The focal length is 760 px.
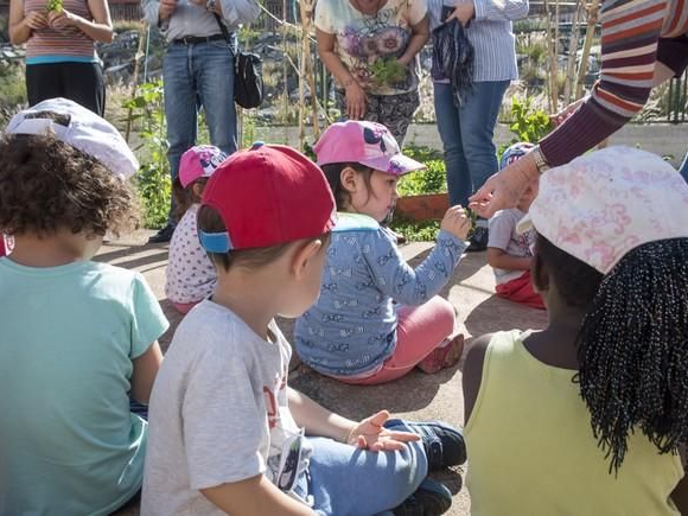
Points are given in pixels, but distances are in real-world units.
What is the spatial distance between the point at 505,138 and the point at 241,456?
1038 centimetres

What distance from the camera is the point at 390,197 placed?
3043 mm

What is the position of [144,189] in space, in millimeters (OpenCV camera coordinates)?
(-1829, -629, 6934)

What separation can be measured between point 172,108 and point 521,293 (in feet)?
8.55

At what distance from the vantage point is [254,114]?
963 centimetres

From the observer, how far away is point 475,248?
4877 millimetres

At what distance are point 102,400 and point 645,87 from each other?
1.71 meters

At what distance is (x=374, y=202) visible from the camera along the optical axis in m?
2.98

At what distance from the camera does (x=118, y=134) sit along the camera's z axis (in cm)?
219

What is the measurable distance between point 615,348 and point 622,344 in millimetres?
14

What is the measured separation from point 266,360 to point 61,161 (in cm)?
81

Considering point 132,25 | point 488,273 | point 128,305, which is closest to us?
point 128,305

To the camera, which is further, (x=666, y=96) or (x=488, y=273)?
(x=666, y=96)

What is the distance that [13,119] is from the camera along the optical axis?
2188 mm

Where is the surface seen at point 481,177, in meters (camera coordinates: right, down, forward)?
(0.83, -0.49, 4.60)

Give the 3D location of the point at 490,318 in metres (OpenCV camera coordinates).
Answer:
(0.70, 0.29, 3.64)

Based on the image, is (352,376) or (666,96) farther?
(666,96)

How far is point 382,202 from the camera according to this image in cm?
300

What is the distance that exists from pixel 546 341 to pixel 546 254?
0.18 metres

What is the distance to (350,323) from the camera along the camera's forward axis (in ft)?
8.95

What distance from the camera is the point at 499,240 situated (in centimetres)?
379

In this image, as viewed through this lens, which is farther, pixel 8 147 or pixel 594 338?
pixel 8 147

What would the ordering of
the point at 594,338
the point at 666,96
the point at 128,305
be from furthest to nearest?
1. the point at 666,96
2. the point at 128,305
3. the point at 594,338
